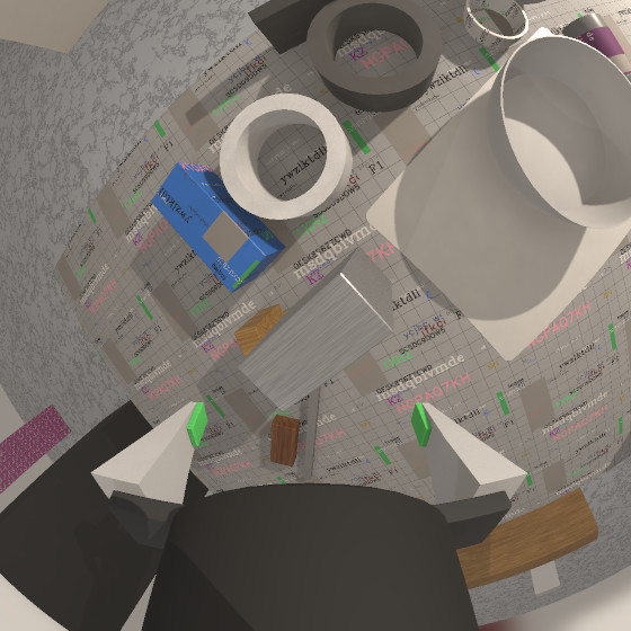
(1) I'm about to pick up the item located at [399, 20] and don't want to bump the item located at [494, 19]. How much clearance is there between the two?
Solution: Roughly 4 centimeters
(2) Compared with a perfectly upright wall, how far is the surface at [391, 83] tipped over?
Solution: Roughly 90°
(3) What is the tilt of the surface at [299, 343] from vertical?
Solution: Roughly 90°
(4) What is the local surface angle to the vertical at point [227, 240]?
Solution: Roughly 90°
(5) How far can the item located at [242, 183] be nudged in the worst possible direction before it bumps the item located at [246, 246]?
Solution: Roughly 1 centimeter
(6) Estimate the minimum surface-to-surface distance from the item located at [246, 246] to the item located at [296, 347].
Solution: Roughly 5 centimeters
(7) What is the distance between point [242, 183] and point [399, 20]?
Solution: Roughly 20 centimeters
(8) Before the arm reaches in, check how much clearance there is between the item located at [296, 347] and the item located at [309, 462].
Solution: Roughly 2 centimeters
